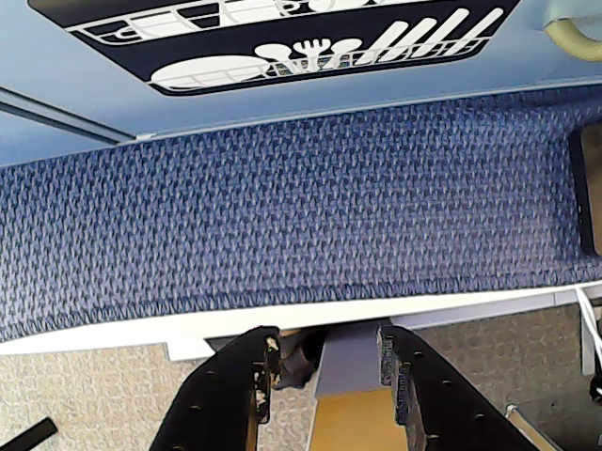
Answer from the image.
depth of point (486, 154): 25.6 cm
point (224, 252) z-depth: 25.9 cm
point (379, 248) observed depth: 26.0 cm
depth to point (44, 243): 25.9 cm
